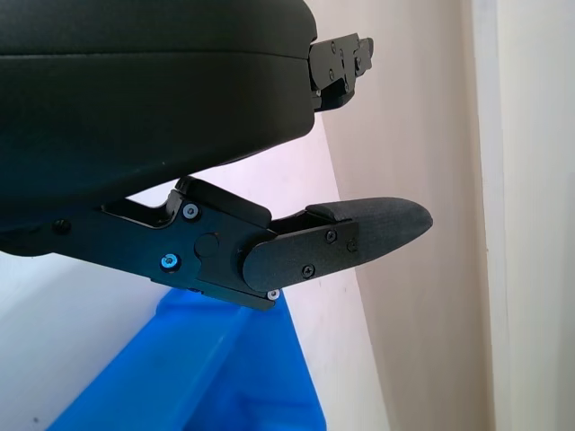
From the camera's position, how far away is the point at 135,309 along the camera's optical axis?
0.21 metres

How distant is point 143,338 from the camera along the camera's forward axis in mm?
204

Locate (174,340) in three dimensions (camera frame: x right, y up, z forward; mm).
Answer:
(-61, -70, 192)

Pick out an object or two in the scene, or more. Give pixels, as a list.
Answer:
- tray [216, 378]

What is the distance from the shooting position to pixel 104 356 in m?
0.19

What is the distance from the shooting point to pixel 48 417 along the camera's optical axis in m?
0.17

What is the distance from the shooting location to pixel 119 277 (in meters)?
0.20

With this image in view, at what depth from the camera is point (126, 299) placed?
0.21m

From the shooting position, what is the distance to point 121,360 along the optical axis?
190mm

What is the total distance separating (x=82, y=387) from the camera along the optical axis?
0.589 ft

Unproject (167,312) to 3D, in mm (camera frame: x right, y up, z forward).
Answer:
(-75, -64, 222)
